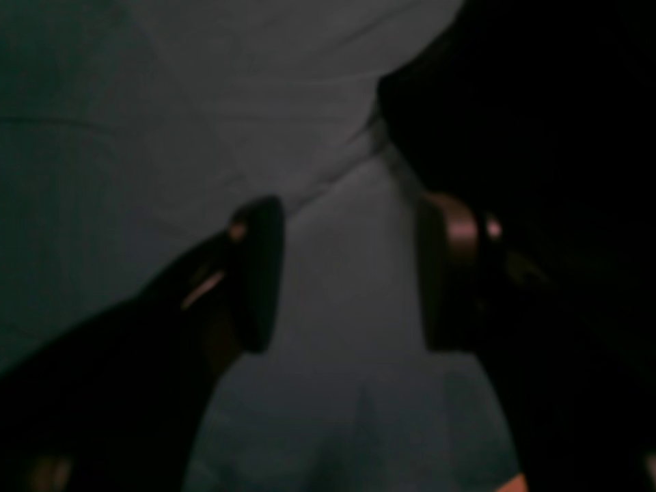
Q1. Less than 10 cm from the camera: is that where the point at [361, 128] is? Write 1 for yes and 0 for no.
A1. 0

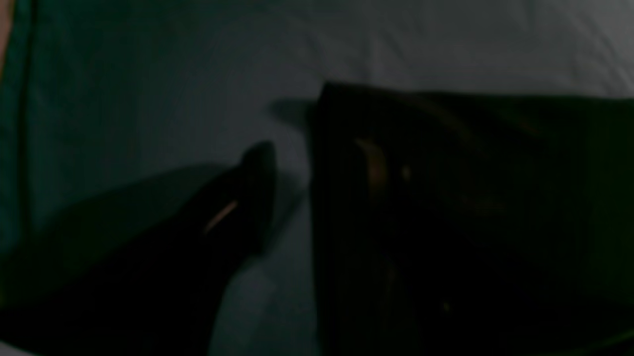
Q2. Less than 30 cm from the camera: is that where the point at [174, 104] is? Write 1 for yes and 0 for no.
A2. 1

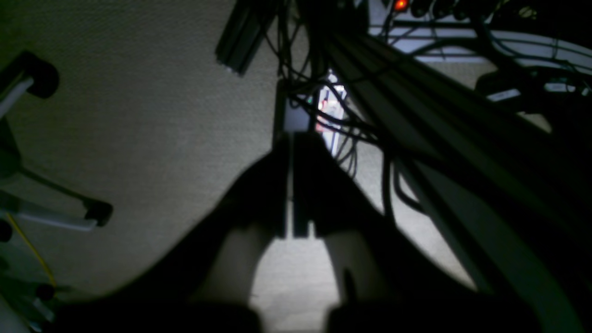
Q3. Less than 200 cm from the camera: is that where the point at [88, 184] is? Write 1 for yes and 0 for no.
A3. 1

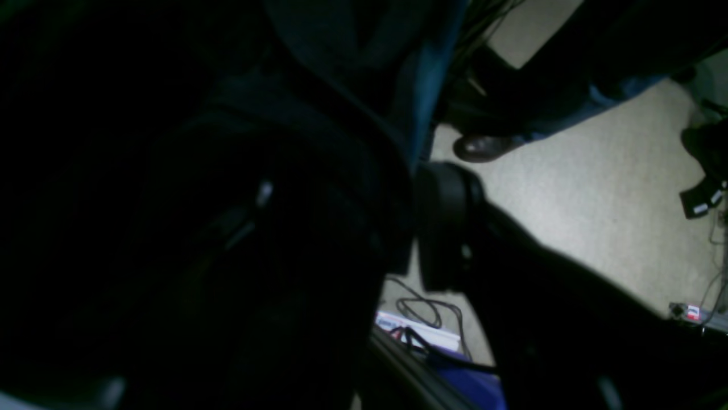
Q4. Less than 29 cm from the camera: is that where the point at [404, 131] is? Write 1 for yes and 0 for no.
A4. 1

